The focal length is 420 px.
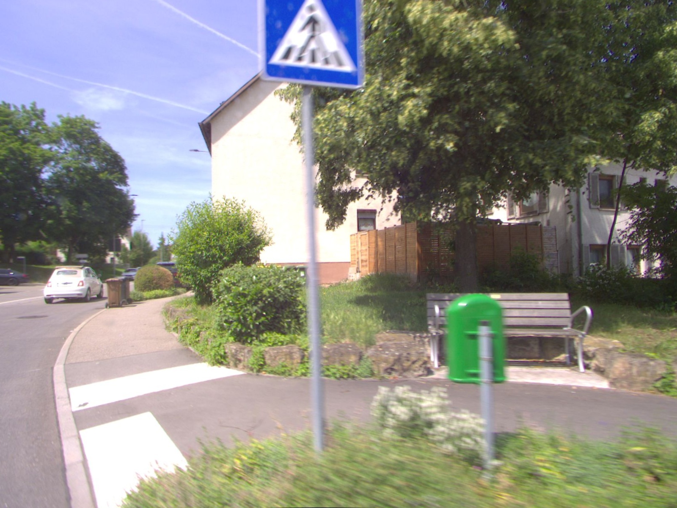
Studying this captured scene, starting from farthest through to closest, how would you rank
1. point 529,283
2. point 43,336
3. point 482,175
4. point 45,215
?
1. point 45,215
2. point 529,283
3. point 43,336
4. point 482,175

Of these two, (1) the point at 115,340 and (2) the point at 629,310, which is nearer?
(1) the point at 115,340

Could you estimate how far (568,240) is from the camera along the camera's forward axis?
16842 millimetres

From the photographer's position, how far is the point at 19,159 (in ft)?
129

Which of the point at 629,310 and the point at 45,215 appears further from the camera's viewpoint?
the point at 45,215

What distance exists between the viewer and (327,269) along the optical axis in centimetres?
1921

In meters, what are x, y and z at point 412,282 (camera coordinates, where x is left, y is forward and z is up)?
(-2.38, 13.62, -0.91)

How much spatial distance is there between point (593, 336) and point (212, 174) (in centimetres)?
1531

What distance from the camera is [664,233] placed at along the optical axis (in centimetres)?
1108

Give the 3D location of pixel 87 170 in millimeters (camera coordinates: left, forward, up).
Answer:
(26053, 42052, 8290)

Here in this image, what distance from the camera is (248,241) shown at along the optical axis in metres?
10.1

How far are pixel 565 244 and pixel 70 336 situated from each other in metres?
16.9

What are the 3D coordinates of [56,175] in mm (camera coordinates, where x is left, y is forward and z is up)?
(27928, 39866, 7458)

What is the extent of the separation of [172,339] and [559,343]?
6.61 metres

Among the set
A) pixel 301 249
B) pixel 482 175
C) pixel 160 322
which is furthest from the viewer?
pixel 301 249

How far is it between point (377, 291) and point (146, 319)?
22.1 ft

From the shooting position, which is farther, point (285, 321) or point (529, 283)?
point (529, 283)

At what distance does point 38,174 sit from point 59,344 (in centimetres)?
4729

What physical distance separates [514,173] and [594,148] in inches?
49.2

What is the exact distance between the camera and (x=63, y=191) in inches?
1666

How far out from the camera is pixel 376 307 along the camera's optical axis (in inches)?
349

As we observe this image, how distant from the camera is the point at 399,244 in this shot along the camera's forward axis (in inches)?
587

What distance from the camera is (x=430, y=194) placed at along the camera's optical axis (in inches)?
271
